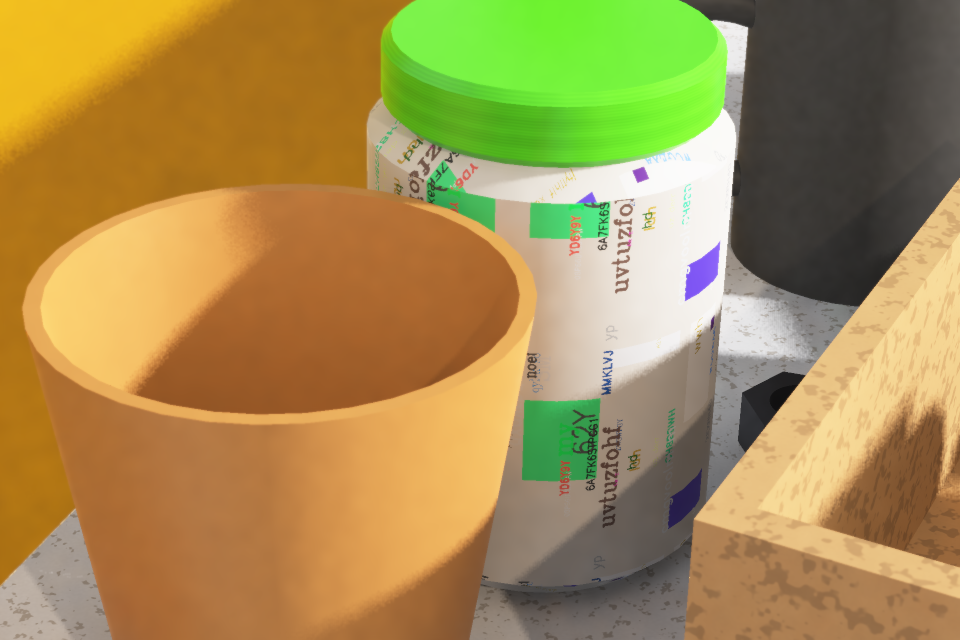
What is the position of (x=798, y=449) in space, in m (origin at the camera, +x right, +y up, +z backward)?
(0.053, -0.021, -0.335)

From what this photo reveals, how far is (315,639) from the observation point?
1.115ft

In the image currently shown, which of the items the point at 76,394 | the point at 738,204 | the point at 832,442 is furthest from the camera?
the point at 738,204

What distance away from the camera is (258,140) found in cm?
129.4

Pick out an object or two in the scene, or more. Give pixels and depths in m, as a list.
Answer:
- jar (603, 242): 0.380 m

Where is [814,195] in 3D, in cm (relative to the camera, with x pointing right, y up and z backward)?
(8.7, 3.2, -52.9)

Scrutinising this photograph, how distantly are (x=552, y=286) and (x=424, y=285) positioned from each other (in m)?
0.024

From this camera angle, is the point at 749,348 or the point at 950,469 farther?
the point at 749,348

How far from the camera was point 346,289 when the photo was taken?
39.1 cm

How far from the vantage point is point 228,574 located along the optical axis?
330 mm

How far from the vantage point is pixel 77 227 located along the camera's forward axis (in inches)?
42.98

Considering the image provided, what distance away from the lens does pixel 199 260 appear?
385 millimetres

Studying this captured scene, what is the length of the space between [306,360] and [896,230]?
7.71 inches

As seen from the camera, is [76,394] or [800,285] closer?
[76,394]

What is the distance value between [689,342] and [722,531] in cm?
9.3

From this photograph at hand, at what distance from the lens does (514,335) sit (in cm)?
33.7

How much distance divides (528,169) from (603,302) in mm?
30

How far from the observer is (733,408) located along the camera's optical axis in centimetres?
49.2
